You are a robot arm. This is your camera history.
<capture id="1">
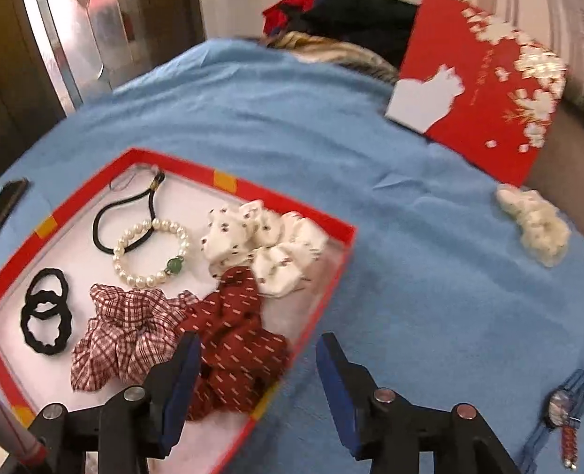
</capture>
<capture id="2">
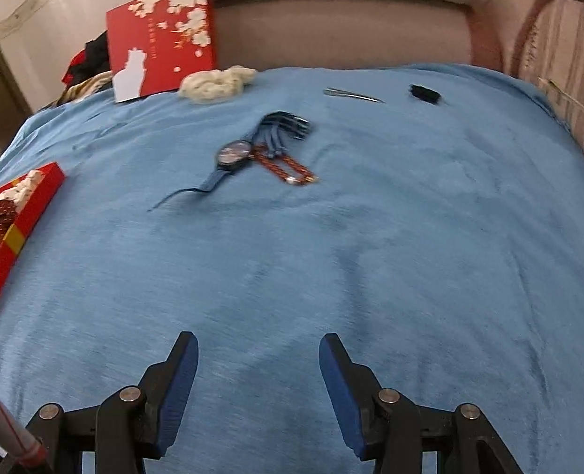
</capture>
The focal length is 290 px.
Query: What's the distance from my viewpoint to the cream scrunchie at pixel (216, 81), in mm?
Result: 399
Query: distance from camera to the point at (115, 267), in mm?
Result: 203
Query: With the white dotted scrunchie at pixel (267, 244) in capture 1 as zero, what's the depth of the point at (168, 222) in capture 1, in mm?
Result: 35
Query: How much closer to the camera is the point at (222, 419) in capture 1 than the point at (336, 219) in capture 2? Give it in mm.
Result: 73
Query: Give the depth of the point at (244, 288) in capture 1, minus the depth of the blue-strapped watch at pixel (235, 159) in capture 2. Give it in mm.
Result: -107
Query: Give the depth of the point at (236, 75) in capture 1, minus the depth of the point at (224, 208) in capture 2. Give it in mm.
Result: 210
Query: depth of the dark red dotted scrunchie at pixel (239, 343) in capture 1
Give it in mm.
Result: 138
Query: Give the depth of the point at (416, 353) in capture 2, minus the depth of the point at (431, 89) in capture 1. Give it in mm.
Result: -193
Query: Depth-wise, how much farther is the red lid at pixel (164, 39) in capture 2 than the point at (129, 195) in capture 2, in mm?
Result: 152
